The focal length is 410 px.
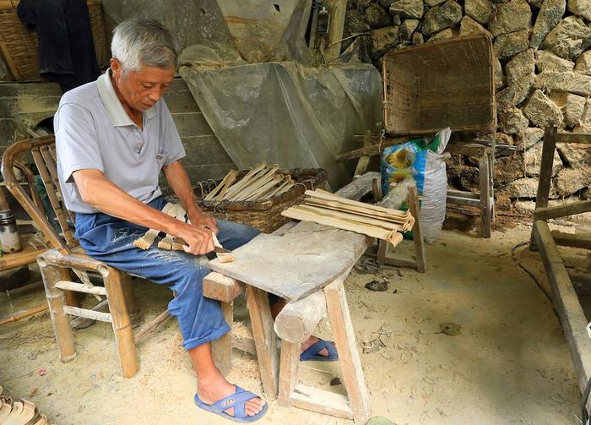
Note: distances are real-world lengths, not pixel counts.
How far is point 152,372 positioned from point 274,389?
739 mm

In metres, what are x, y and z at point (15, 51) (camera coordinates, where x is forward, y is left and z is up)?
(3.53, 2.41, 1.39)

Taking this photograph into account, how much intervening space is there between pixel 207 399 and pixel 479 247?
288 centimetres

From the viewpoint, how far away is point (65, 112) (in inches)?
74.5

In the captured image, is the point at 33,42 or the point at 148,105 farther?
the point at 33,42

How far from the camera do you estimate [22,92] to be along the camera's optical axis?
147 inches

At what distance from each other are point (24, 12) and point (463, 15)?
4.11 metres

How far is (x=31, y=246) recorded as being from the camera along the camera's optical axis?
264 centimetres

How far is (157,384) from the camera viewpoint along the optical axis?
2197mm

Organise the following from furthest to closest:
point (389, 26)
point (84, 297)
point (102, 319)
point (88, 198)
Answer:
1. point (389, 26)
2. point (84, 297)
3. point (102, 319)
4. point (88, 198)

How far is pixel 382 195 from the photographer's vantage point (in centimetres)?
379

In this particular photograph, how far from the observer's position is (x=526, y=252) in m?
3.66

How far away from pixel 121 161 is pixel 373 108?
3324 mm

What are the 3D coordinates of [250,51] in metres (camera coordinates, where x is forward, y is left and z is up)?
(3.90, 0.43, 1.53)

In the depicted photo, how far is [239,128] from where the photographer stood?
3787 mm

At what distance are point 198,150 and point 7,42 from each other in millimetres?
1771

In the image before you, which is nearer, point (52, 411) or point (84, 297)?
point (52, 411)

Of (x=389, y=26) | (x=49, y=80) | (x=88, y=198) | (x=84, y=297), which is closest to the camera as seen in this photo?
(x=88, y=198)

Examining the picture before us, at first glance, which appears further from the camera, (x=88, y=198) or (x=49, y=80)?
(x=49, y=80)

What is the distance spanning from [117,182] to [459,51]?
3.53m

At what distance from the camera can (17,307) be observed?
2967 mm

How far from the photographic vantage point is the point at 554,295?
2234mm

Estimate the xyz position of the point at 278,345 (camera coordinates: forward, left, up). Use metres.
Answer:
(2.28, 0.10, -0.74)
